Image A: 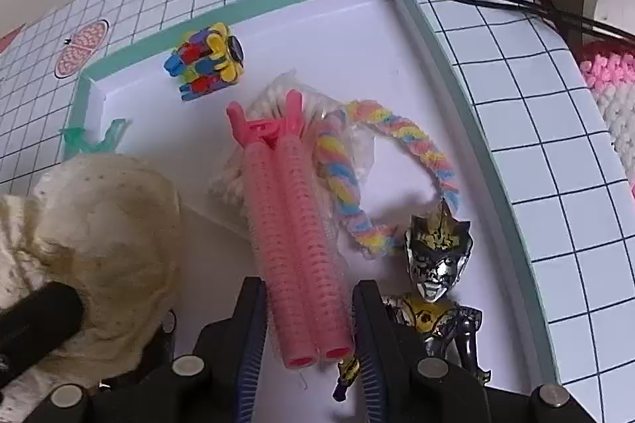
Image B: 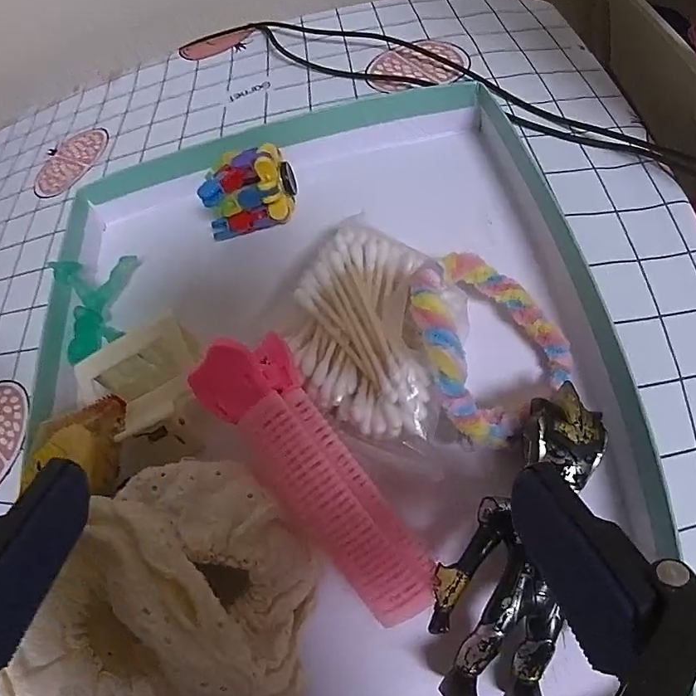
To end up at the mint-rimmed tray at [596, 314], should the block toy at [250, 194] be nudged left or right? right
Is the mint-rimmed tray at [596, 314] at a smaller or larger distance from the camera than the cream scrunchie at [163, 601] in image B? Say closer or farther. farther
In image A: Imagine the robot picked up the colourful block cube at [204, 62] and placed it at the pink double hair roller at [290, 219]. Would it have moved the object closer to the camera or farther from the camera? closer
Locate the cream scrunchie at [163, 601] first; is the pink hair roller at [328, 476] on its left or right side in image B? right
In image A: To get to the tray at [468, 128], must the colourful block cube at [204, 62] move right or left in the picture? right
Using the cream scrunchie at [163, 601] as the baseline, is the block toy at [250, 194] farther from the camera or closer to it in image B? farther
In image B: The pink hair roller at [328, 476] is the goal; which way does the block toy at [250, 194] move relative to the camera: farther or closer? closer
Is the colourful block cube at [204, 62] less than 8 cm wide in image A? yep
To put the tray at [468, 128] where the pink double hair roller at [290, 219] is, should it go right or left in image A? left
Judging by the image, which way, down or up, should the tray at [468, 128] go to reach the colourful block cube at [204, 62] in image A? up
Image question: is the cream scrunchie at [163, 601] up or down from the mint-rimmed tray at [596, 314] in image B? down
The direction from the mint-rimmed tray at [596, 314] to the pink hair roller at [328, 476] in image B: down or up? down
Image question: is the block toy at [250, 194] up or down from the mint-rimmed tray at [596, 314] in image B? up
